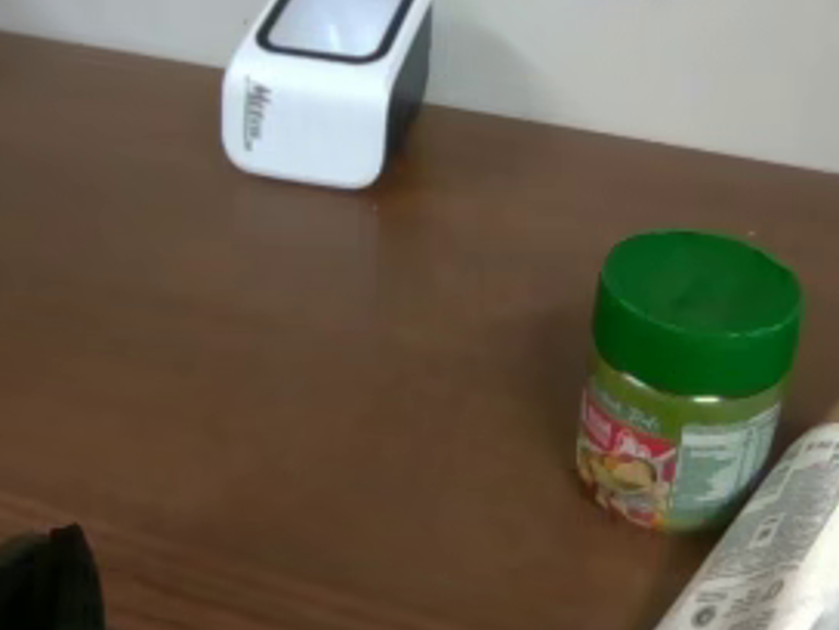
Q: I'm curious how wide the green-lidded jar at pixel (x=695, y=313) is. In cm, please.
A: 6.1 cm
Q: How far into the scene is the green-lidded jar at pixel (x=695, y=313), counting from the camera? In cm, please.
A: 30.7 cm
